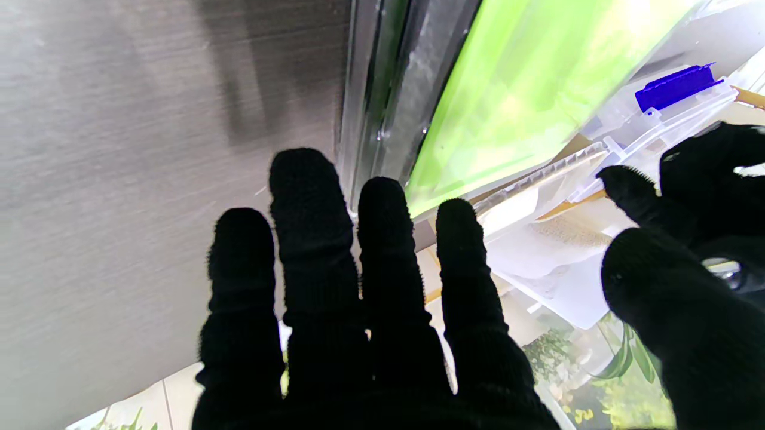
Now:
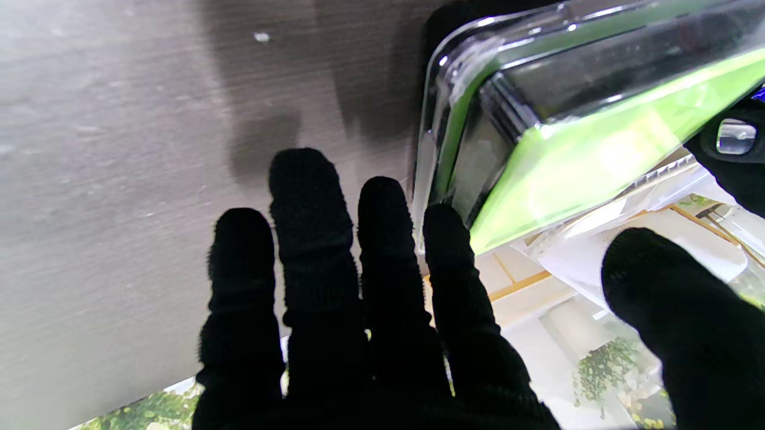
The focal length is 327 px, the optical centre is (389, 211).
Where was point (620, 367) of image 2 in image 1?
[552, 359]
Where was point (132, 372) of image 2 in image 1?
[7, 415]
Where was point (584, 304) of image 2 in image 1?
[519, 298]
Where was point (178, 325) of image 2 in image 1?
[37, 362]
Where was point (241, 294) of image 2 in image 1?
on the gripper
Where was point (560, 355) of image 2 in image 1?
hidden
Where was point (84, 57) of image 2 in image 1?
out of view
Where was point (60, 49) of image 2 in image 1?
out of view
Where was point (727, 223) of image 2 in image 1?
hidden
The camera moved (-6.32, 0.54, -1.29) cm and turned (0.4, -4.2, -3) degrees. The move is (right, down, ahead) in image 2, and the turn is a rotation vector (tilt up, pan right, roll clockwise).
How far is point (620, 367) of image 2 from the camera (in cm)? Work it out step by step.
In image 1: (552, 359)
Lens distortion: small
With the camera's turn undone = (552, 359) rotated by (-0.4, 4.2, 3) degrees = (575, 377)
Parallax in x = 575 - 620 = -45 px
Pixels from centre = 575 - 389 = 186 px
Depth = (focal length * move right - pixels from centre * move ahead) / parallax = (327 * (-6.32) - 186 * (-1.29)) / (-45) = (-2066.64 - (-239.94)) / (-45) = -1826.7 / (-45) = 40.6 cm
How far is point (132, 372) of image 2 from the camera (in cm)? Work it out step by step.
In image 1: (7, 415)
Lens distortion: too large to triangulate
Estimated depth ~ 27.6 cm
